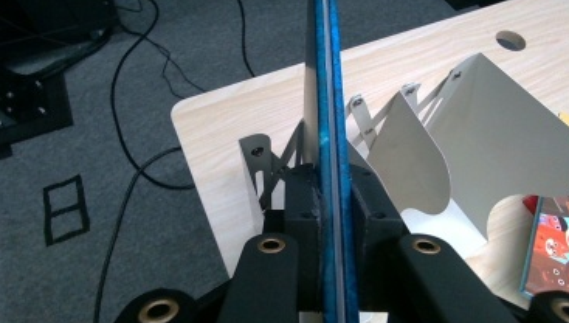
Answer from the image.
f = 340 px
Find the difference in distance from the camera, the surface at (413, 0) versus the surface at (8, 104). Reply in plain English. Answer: by 45.3 centimetres
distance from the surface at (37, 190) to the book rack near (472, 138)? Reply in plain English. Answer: They're about 124.8 centimetres apart.
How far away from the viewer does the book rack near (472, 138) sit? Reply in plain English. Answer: About 33.2 centimetres.
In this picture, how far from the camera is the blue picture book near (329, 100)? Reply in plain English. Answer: Looks like 9.8 centimetres.
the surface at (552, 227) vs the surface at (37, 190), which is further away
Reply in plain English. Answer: The surface at (37, 190) is farther.
